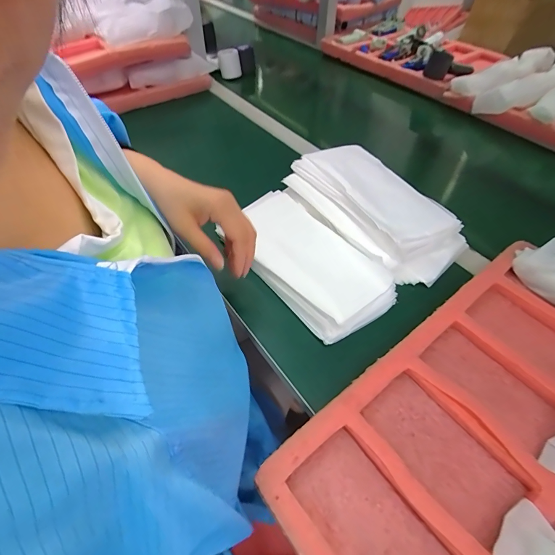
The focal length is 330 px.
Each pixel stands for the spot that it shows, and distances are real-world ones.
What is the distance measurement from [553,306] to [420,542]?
1.022ft

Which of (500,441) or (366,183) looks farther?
(366,183)

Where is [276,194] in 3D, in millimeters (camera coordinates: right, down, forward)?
(-2, -128, 517)

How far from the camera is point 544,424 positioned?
320 mm

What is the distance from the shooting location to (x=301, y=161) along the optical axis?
543mm

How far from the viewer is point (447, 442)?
0.31 m

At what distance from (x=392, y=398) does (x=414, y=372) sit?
0.117ft

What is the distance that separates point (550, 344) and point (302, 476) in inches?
12.44

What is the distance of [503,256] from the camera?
459mm

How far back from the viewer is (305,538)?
25.6cm

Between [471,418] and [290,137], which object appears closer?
[471,418]

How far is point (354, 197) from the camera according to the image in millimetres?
468

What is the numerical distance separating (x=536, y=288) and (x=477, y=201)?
0.51 metres

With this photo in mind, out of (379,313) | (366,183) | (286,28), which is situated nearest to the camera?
(379,313)

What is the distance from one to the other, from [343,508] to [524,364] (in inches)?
9.43

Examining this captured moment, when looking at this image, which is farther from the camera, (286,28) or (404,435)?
(286,28)

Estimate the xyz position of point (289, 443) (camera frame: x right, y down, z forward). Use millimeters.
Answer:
(11, 148, 297)

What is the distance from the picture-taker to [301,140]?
25.93 inches

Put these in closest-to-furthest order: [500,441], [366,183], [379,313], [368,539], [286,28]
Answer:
1. [368,539]
2. [500,441]
3. [379,313]
4. [366,183]
5. [286,28]

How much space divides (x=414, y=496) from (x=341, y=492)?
0.06 metres

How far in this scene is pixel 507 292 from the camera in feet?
1.37

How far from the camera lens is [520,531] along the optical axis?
0.829ft

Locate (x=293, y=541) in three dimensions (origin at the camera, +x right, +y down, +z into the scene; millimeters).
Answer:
(12, 202, 256)
